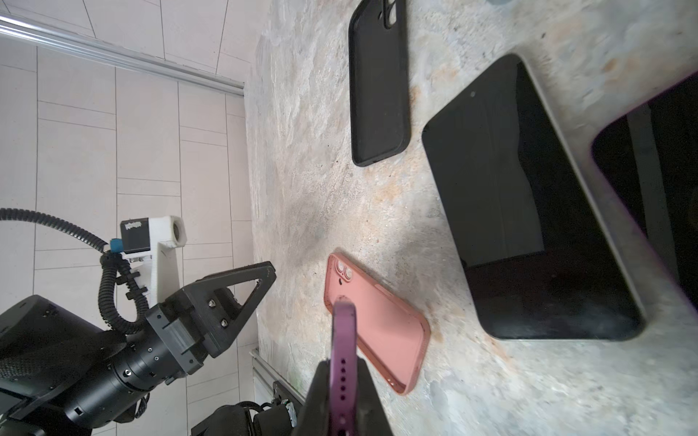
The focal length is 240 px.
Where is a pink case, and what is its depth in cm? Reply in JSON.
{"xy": [393, 329], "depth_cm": 22.9}
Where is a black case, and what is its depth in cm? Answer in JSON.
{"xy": [379, 97], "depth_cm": 23.5}
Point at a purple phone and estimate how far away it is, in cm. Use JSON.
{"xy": [343, 358], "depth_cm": 7.6}
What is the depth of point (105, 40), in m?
0.579
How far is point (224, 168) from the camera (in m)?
0.720
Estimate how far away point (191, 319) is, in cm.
21.8
